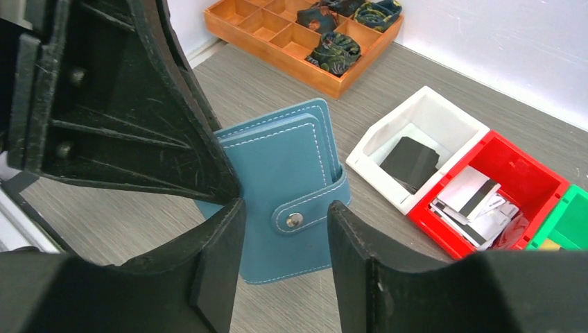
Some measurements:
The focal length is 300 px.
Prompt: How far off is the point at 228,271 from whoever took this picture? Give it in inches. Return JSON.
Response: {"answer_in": 4.3}

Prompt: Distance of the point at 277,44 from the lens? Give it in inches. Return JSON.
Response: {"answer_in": 24.3}

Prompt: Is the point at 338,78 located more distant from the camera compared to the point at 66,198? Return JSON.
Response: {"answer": true}

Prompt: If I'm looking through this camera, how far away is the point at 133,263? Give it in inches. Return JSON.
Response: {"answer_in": 2.8}

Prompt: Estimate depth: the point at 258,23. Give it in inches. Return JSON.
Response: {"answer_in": 25.9}

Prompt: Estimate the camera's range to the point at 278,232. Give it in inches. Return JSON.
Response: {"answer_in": 6.5}

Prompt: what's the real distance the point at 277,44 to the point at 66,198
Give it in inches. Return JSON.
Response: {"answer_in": 18.4}

